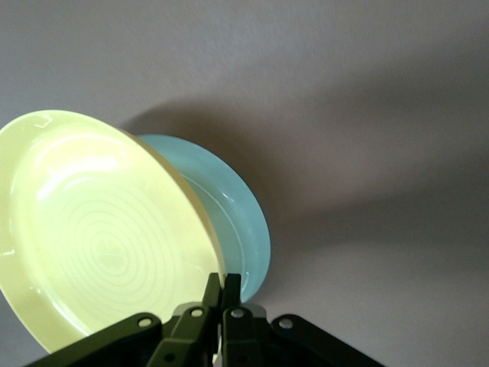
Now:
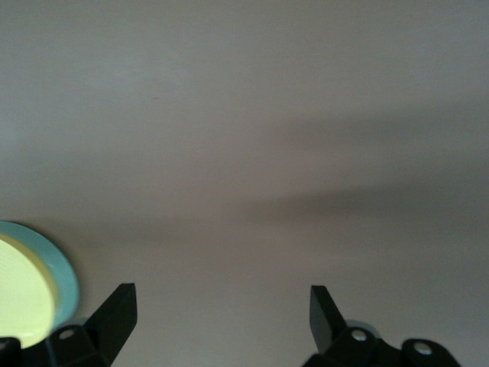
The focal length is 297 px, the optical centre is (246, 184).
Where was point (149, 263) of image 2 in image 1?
[404, 150]
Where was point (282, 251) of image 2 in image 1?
out of view
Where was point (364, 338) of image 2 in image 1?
on the gripper
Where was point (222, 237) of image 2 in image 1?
out of view
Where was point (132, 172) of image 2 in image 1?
out of view
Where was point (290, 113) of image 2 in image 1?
out of view
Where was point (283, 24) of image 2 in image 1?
out of view
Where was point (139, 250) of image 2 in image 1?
[381, 125]
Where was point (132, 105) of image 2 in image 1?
out of view
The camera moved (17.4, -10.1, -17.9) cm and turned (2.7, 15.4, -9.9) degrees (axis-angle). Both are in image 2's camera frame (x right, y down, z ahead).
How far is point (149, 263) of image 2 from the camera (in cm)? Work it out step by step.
Same point in image 1: (404, 150)
Lens distortion: small
With the camera's turn undone = (404, 150) rotated by (-2.7, -15.4, 9.9) degrees = (314, 185)
Parallax in x = 314 − 149 = 165 px
Pixels from centre = 314 − 246 = 68 px
Depth = (focal length × move right − pixels from centre × move ahead) ÷ parallax = (297 × 17.4 − 68 × (-17.9)) ÷ 165 = (5167.8 − (-1217.2)) ÷ 165 = 6385 ÷ 165 = 38.7 cm
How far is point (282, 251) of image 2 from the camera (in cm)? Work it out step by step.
Same point in image 1: out of view, so can't triangulate
Depth ≈ 36.1 cm
